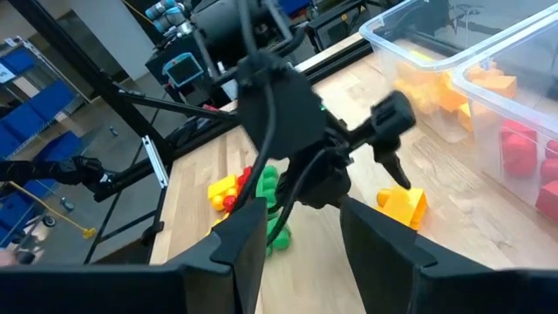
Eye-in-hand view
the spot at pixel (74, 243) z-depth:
2.70 metres
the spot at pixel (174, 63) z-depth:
2.62 metres
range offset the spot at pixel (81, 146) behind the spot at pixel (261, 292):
3.48 metres
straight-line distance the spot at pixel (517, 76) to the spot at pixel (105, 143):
4.77 metres
